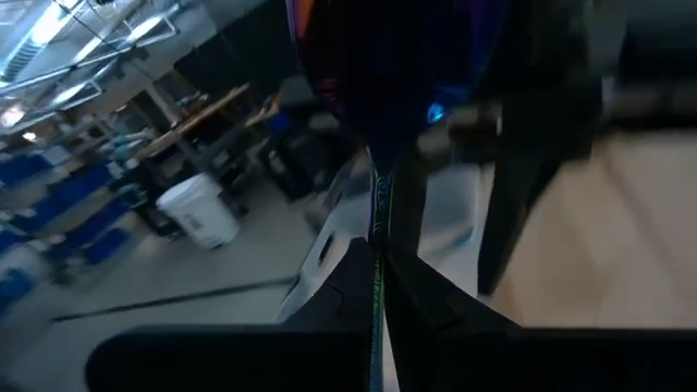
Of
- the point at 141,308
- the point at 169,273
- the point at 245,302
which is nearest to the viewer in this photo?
the point at 245,302

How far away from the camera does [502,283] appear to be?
1.147 feet

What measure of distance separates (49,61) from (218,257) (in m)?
3.767

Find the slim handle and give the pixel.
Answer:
(377, 277)

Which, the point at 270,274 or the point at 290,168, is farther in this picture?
the point at 290,168

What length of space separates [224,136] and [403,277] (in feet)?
12.689

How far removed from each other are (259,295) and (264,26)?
3.628 metres

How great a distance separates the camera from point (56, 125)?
14.790ft

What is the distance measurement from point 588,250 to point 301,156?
8.748 feet

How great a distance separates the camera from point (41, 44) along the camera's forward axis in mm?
4218

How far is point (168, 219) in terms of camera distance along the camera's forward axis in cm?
373.3

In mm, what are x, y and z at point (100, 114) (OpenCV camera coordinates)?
(-3348, -1128, 4673)

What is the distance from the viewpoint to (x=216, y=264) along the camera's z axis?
2.864 metres

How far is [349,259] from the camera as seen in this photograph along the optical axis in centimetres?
9.0

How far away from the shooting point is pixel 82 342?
2843 mm

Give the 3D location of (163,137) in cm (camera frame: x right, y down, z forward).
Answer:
(-175.0, -57.5, 328.3)

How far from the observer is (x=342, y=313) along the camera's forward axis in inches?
2.46

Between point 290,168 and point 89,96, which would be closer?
point 290,168
